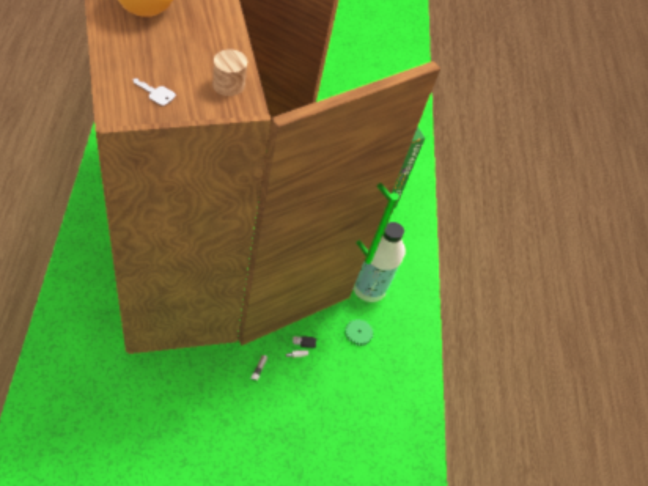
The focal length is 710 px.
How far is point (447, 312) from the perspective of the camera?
2016 millimetres

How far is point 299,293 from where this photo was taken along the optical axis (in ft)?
3.519

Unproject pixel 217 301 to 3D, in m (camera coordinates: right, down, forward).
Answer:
(-0.150, 0.083, 0.997)

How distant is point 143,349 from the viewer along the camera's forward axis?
42.02 inches

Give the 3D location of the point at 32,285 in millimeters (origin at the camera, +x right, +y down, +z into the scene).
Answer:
(-790, 113, 1833)

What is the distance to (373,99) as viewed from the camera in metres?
0.786

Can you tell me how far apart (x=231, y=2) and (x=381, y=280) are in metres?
0.507

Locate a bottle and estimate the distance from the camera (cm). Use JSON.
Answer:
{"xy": [382, 266], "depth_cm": 112.0}

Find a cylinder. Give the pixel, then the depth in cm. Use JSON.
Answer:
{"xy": [230, 73], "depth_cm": 71.5}

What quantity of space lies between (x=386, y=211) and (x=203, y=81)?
31.2 cm

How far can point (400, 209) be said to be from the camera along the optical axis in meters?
1.331

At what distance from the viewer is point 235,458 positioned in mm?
1003

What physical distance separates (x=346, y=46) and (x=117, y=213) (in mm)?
922

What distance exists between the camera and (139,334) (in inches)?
40.31

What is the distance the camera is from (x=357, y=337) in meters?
1.148

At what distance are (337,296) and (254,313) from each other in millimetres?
175
